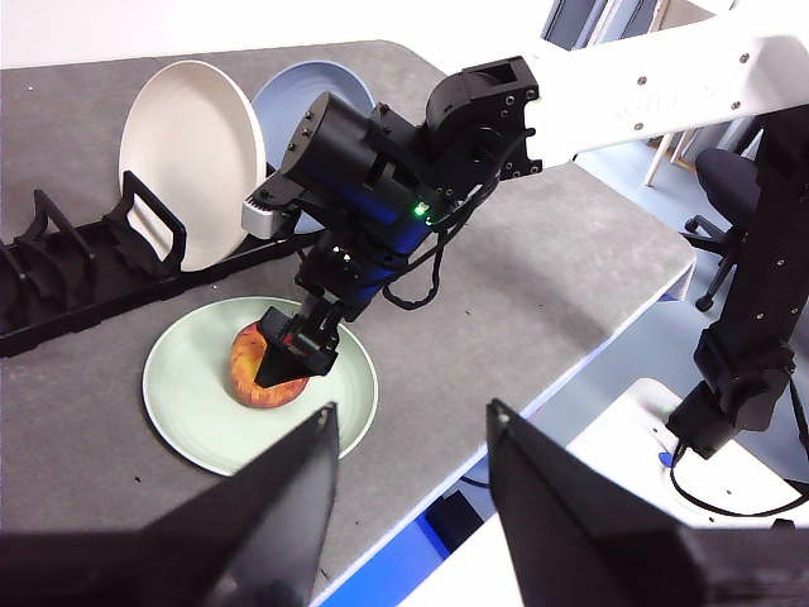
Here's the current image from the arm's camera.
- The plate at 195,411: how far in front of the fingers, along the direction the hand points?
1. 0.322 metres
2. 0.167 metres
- 1
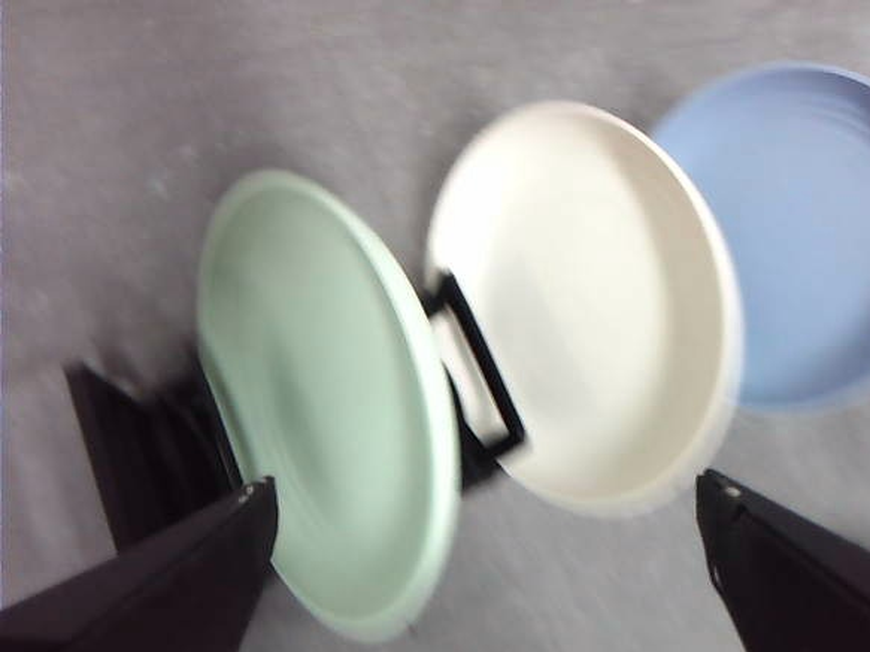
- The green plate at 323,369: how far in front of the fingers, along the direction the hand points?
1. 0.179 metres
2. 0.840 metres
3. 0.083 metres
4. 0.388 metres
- 1
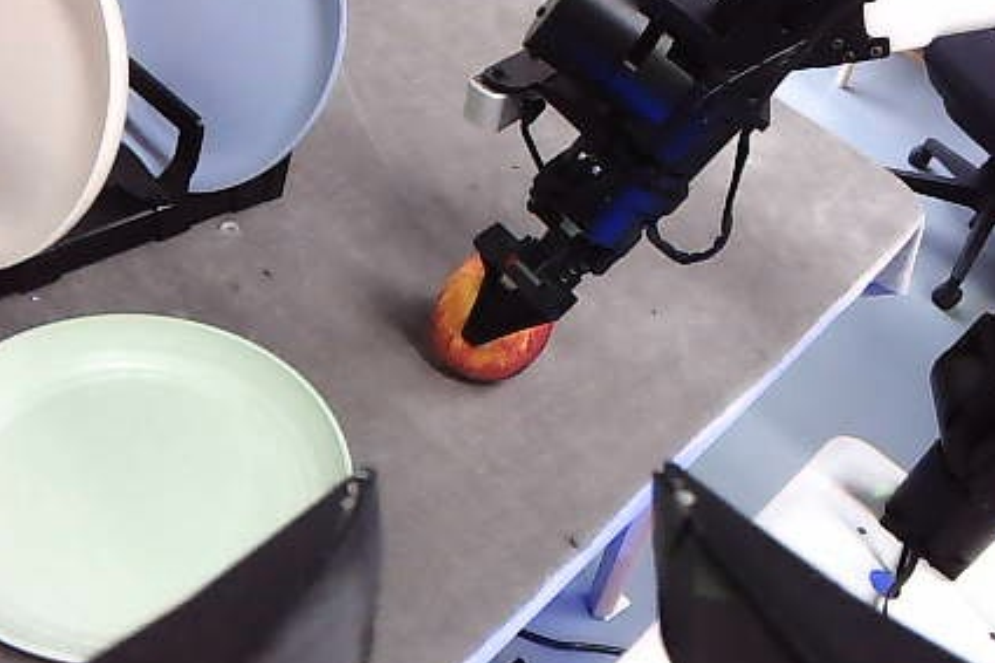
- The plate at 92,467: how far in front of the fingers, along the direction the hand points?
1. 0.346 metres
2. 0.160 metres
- 1
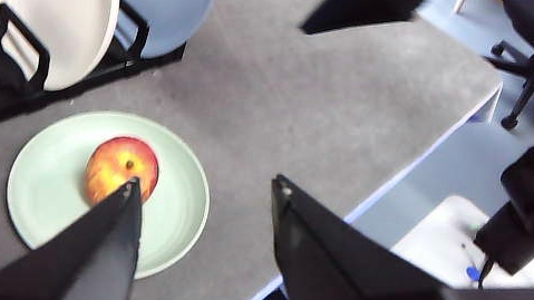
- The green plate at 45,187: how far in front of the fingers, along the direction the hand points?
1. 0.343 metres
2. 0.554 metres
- 1
